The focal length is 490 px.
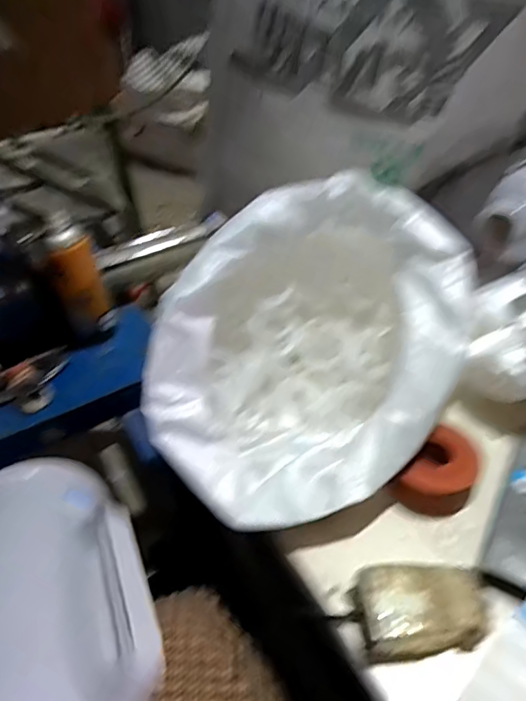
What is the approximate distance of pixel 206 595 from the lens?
20.49 inches

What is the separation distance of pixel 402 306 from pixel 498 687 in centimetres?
36.1

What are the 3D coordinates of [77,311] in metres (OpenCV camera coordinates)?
(-0.245, -0.051, 0.647)

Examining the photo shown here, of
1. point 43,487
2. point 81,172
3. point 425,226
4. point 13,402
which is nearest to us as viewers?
point 43,487

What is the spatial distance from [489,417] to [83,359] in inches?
21.24

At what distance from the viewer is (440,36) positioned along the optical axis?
669 millimetres

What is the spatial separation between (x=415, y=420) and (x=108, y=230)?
1.871 m

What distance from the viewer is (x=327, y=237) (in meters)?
0.618

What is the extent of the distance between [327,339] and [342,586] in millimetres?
306

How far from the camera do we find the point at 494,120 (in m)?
0.856

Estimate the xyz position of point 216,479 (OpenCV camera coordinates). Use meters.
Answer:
(-0.049, 0.136, 0.515)

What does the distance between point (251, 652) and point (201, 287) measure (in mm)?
373

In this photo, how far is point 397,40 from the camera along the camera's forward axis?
0.670 meters

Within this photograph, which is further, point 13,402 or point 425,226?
point 13,402

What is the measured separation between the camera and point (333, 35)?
67.3 centimetres

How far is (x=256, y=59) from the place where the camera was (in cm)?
75.9

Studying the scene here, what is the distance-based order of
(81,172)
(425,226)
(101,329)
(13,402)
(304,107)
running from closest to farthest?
(425,226) → (13,402) → (101,329) → (304,107) → (81,172)

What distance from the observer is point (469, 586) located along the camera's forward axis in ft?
1.461

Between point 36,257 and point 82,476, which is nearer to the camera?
point 82,476

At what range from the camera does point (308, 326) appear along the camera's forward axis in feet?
2.138

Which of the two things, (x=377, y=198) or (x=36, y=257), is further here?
(x=36, y=257)

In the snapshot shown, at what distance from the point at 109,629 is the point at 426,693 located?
269mm

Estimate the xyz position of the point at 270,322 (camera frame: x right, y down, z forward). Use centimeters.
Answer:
(1.0, -3.6, 63.6)
